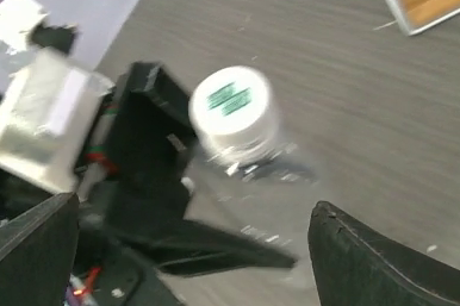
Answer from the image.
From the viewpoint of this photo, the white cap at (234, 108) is 17.2 cm away.
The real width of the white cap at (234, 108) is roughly 3.2 cm.
